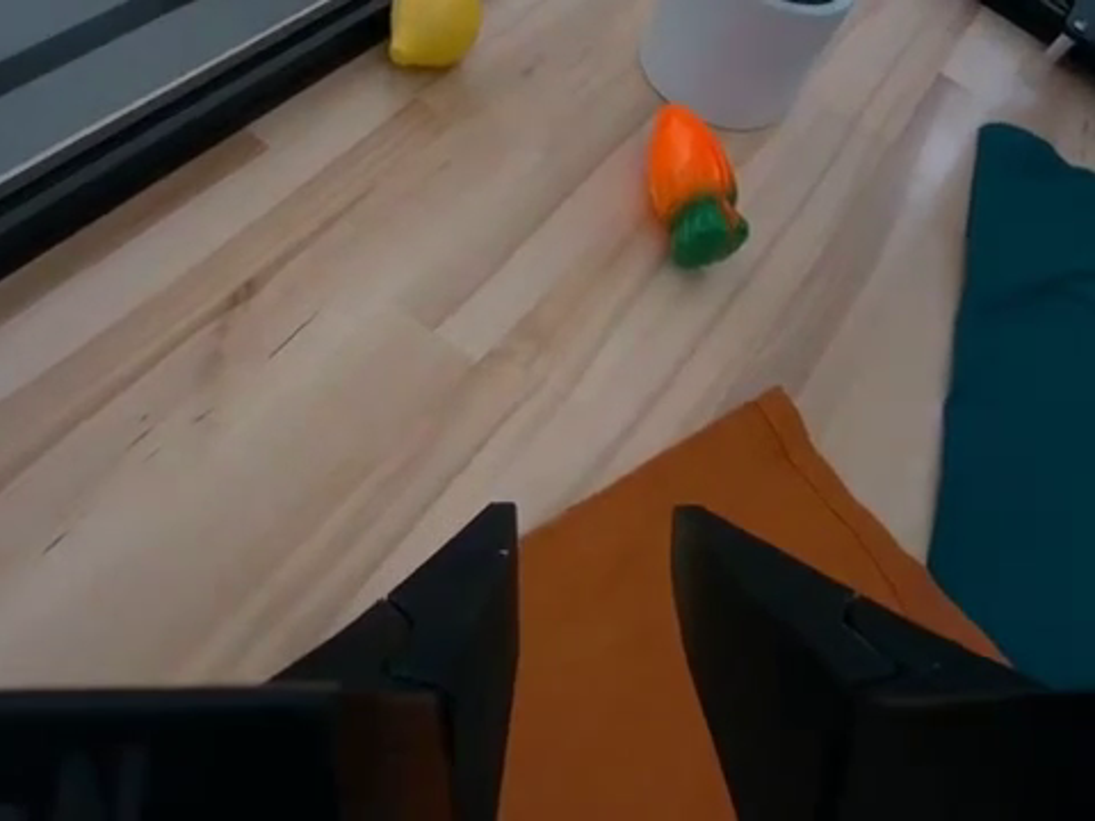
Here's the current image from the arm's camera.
> To nest the carrot onto the yellow fruit near [420, 44], which horizontal direction must the carrot move as the camera sees it: left or right?
left
> If you tore the picture into two strips with a vertical tear separating the carrot from the yellow fruit near [420, 44], which strip would the carrot be on, the right or left strip?
right
> Discarding the one that sits higher in the picture, which of the yellow fruit near [420, 44] or the carrot is kept?
the carrot
